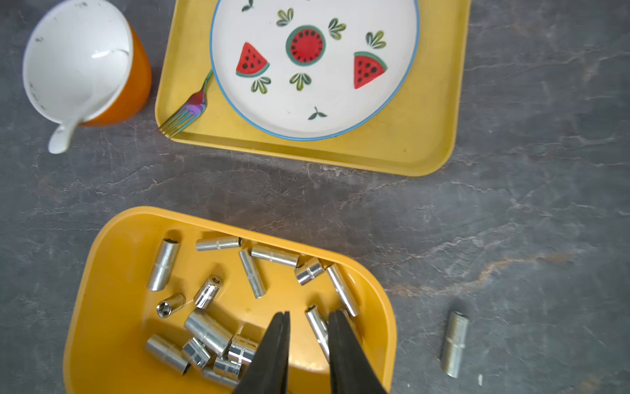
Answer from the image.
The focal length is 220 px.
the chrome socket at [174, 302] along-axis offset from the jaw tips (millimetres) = 88
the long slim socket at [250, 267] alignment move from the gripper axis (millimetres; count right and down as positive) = [-58, 66]
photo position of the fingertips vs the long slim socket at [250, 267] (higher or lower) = lower
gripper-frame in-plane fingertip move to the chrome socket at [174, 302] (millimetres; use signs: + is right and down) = [-135, 98]
